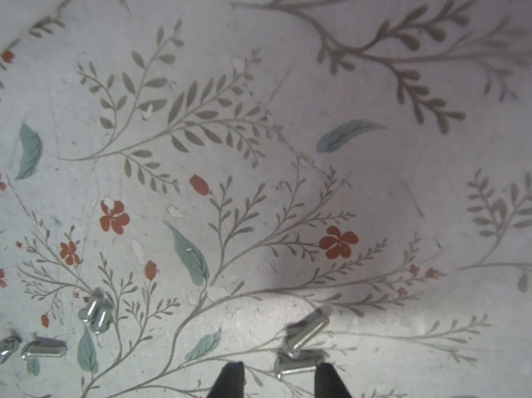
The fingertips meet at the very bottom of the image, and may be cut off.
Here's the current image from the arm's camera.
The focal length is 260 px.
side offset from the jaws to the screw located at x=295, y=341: 0.7cm right
